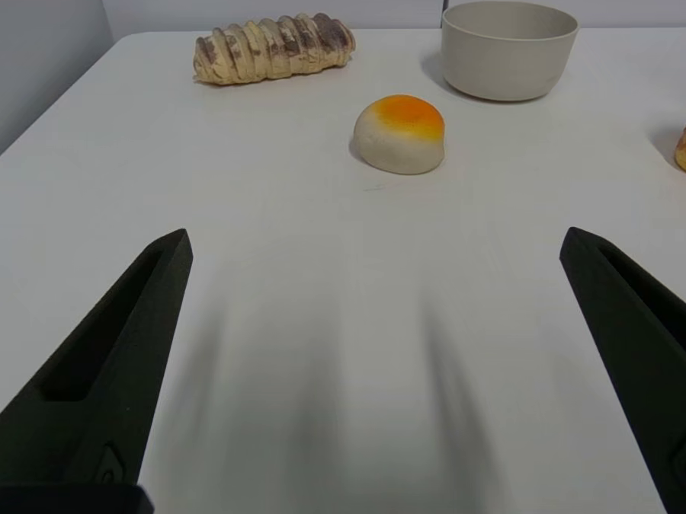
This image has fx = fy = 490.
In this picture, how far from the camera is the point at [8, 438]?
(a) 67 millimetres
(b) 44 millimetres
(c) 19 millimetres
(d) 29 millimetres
a
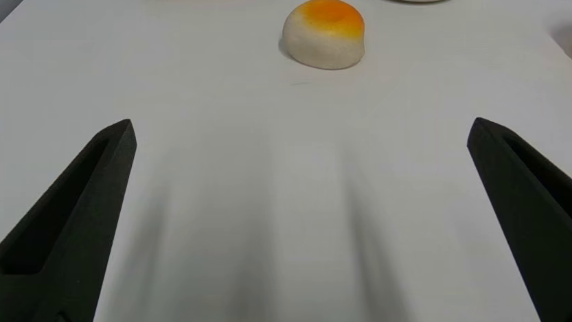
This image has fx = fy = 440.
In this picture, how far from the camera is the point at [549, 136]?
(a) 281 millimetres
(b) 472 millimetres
a
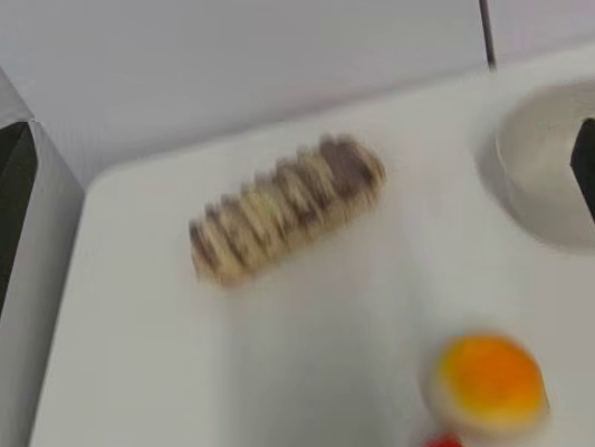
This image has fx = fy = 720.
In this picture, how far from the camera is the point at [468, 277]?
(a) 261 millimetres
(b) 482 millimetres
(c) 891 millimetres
b
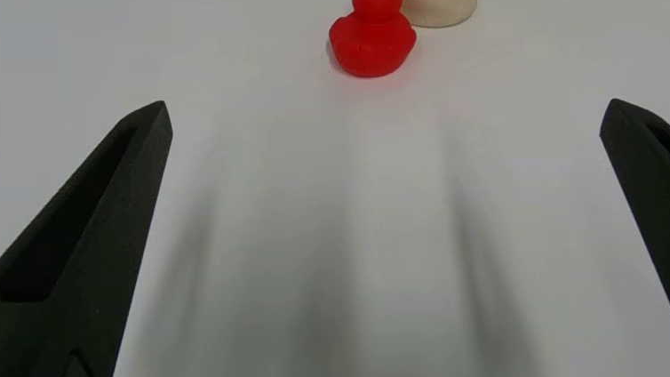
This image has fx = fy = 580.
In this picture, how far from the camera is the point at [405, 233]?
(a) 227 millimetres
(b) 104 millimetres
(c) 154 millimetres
a
